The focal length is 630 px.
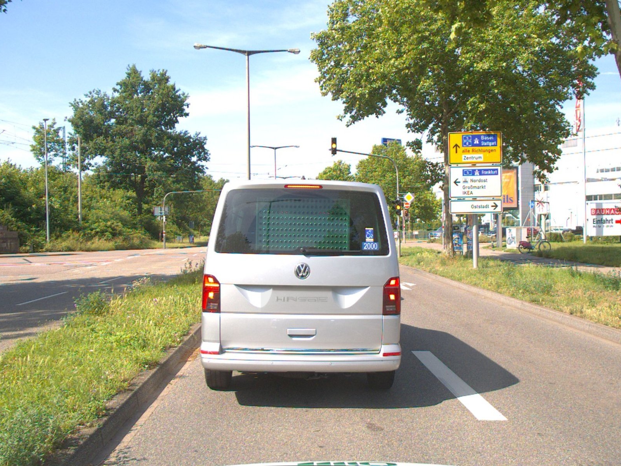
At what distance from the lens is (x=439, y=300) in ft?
46.8

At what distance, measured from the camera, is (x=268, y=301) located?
538 centimetres

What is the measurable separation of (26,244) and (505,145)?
38.4 metres

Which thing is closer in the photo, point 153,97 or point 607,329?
point 607,329

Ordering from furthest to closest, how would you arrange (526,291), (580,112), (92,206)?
(92,206), (580,112), (526,291)

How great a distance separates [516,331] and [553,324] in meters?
1.22

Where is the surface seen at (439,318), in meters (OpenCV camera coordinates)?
(2.33, 1.46, 11.29)

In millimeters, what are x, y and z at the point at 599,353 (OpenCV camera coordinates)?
(3750, 1496, 8132)

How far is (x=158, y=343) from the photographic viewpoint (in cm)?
725

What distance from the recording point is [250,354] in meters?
5.38

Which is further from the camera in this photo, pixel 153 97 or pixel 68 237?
pixel 153 97

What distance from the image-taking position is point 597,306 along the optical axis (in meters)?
11.2

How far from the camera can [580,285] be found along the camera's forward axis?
15.7 metres

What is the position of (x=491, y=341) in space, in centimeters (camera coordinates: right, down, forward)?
(257, 147, 887)

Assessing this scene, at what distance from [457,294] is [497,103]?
10.4m

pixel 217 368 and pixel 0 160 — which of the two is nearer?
pixel 217 368

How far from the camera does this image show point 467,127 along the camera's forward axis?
28524 millimetres

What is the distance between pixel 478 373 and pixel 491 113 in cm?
2042

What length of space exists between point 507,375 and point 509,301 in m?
7.29

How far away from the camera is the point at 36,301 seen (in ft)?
49.8

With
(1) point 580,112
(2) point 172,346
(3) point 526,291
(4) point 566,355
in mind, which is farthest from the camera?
(1) point 580,112

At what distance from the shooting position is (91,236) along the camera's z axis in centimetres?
5506

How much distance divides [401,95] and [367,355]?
2568 centimetres
